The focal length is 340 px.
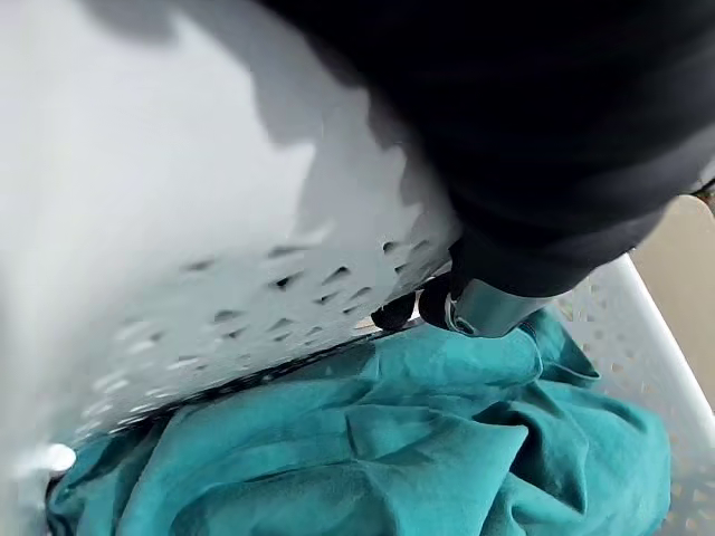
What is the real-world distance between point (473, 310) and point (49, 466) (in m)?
0.13

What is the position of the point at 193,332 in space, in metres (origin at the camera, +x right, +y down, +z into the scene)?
(-0.035, 0.011, 0.068)

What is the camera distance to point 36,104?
0.03m

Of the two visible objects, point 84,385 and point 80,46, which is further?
point 84,385

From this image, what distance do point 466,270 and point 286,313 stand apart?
0.04 metres

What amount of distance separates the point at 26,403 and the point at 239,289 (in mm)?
45

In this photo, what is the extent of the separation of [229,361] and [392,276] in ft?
0.17

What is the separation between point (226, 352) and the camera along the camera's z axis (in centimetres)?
8.6

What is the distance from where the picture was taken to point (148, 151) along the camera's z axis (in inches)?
1.45

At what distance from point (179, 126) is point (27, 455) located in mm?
97

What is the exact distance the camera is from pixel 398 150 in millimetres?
56

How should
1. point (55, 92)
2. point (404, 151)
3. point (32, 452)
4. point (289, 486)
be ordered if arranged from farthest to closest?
1. point (289, 486)
2. point (32, 452)
3. point (404, 151)
4. point (55, 92)

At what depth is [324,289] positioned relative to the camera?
0.270 ft

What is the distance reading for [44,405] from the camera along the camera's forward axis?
0.07 metres

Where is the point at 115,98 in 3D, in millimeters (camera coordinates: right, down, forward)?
(-25, -18, 34)

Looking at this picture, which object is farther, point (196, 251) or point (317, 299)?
point (317, 299)

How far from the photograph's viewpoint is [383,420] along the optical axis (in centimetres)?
12.9

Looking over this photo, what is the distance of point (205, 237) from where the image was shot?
47 mm

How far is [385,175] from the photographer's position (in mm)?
56

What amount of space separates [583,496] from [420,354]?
79mm

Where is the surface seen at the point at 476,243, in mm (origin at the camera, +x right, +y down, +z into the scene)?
(24, -8, 74)

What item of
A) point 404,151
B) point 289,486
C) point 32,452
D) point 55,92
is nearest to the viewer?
point 55,92

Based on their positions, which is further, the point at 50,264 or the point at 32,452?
the point at 32,452
